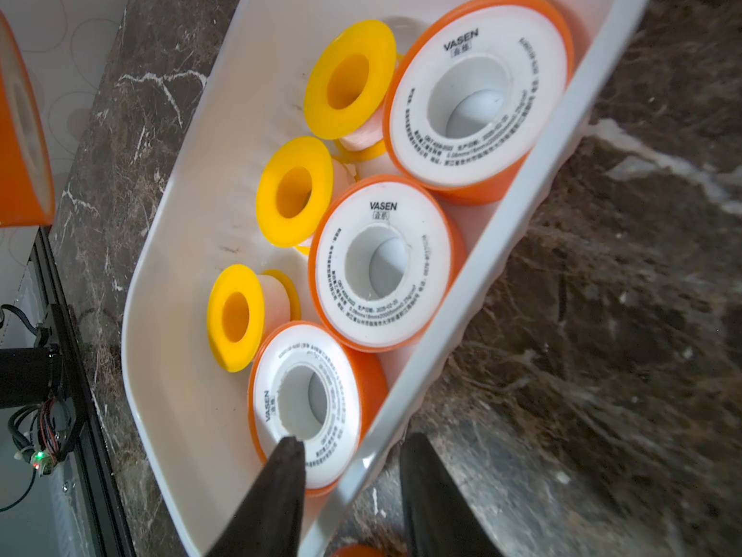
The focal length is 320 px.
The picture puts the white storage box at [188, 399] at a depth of 0.178 m.
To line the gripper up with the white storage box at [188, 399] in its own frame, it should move 0.091 m left and 0.053 m down.
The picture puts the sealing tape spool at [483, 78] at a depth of 0.131 m.
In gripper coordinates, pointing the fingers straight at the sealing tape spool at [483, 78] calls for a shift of 0.052 m right and 0.093 m up.
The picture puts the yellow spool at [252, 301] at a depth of 0.180 m.
